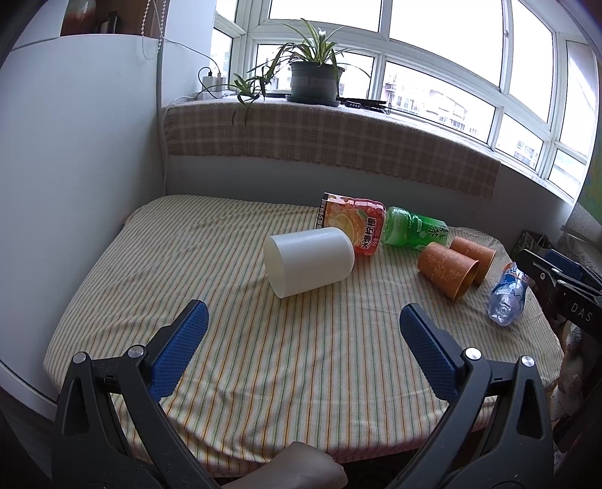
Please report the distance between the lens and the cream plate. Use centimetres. Not in the image
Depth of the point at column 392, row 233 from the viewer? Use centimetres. Approx. 35.9 centimetres
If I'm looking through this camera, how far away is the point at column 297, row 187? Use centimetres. Approx. 55.5 centimetres
